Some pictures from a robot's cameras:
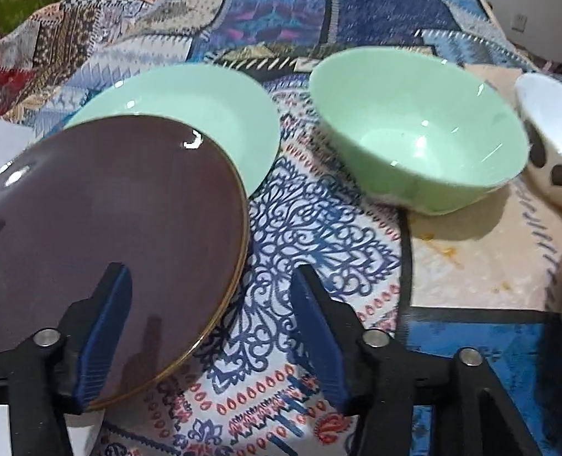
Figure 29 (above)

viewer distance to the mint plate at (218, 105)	25.9 cm
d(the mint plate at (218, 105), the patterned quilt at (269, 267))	15.4 cm
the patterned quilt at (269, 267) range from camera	16.8 cm
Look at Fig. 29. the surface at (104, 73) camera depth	42.5 cm
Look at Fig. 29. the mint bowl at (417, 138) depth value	22.7 cm
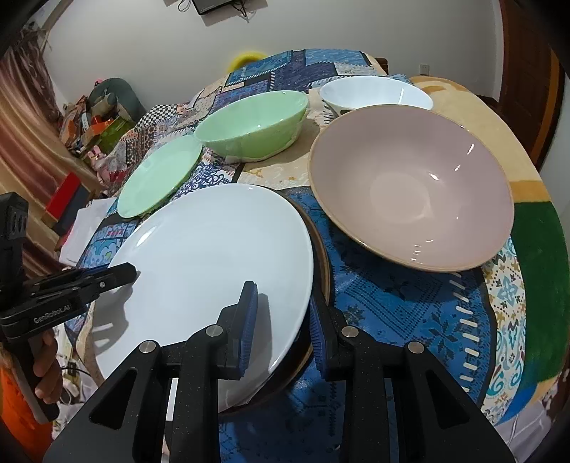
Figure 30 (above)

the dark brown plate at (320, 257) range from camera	13.4 cm
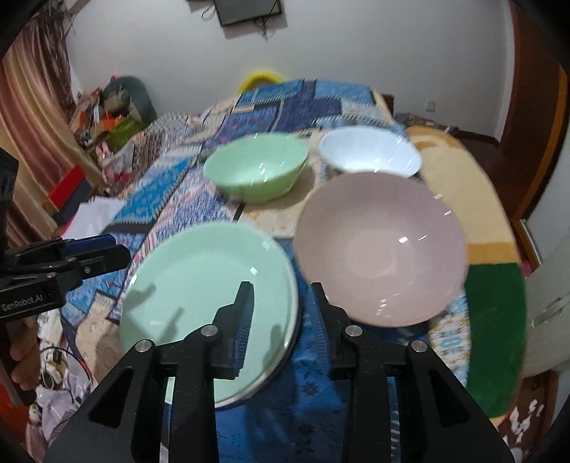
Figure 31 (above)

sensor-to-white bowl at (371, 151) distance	30.3 cm
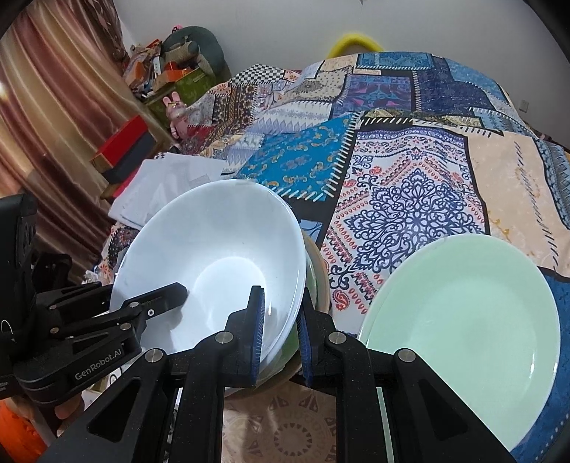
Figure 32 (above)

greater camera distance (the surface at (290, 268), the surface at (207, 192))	the surface at (207, 192)
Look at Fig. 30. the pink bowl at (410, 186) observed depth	16.9 cm
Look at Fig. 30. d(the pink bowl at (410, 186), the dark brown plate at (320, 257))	11.1 cm
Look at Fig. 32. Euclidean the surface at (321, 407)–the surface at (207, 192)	17.9 cm
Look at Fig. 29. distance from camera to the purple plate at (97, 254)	16.4 cm
